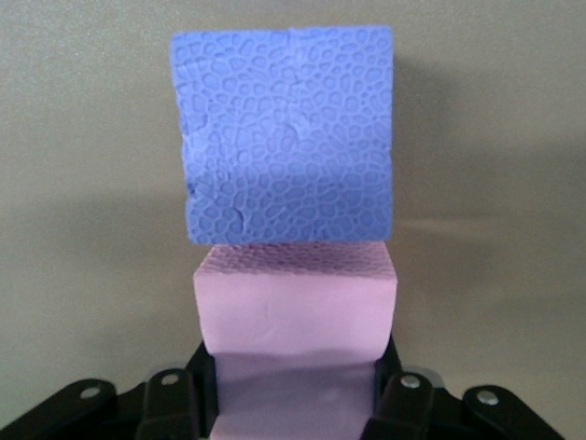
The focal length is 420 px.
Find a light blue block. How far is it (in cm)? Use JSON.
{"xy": [284, 108], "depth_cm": 10.9}
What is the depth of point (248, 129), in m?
0.111
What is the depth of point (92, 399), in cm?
10.4
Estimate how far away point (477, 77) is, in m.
0.161
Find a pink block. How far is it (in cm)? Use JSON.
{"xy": [296, 315], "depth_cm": 11.9}
